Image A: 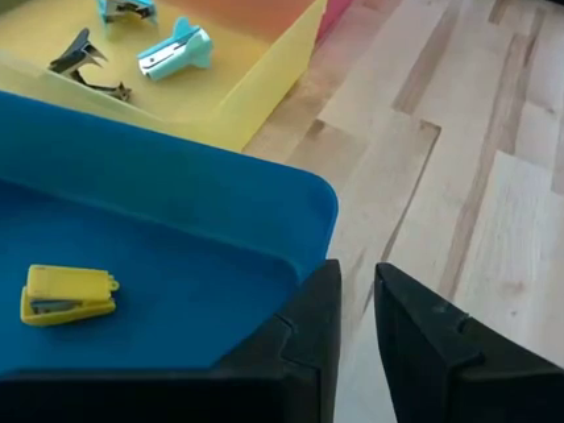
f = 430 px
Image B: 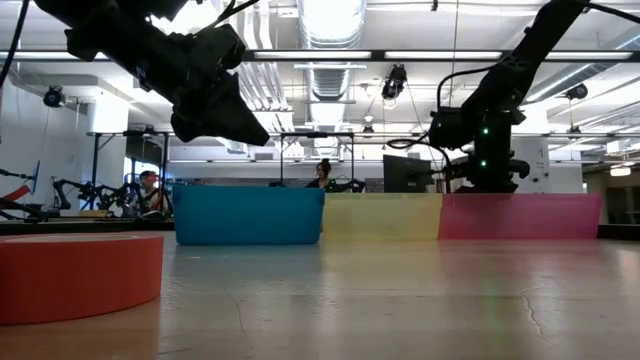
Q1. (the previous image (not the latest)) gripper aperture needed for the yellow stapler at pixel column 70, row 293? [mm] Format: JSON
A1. {"answer_mm": 26}

